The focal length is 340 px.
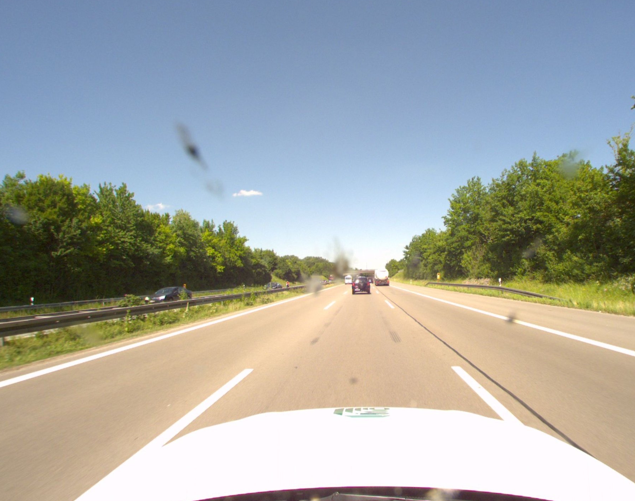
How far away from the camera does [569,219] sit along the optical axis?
23192 mm

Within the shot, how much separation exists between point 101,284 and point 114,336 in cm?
3639

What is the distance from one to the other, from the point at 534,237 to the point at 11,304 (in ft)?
149

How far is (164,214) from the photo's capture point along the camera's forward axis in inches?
2410

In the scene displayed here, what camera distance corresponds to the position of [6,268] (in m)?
31.5

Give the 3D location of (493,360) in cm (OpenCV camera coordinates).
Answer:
(320, 196, 577)

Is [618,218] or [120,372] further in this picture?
[618,218]

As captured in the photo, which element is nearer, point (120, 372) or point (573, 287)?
point (120, 372)

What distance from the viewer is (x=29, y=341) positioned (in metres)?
9.47

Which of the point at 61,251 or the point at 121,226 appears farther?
the point at 121,226

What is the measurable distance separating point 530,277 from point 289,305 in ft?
68.3

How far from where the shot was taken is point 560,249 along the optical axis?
23014mm

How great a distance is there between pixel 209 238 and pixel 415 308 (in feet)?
197

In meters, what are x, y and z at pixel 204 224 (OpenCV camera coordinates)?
(-22.90, -5.05, 75.64)

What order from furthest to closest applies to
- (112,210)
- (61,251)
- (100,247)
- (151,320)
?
(112,210) > (100,247) > (61,251) > (151,320)

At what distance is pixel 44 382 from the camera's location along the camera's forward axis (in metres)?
5.89

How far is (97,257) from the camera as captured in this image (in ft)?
135

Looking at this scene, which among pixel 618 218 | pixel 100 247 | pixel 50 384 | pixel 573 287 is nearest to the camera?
pixel 50 384

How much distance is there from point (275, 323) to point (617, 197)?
736 inches

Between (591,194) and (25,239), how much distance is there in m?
43.8

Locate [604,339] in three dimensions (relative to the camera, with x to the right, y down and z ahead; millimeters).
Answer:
(6570, 2006, 7027)

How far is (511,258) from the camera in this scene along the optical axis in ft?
103

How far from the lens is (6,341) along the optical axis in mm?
8607
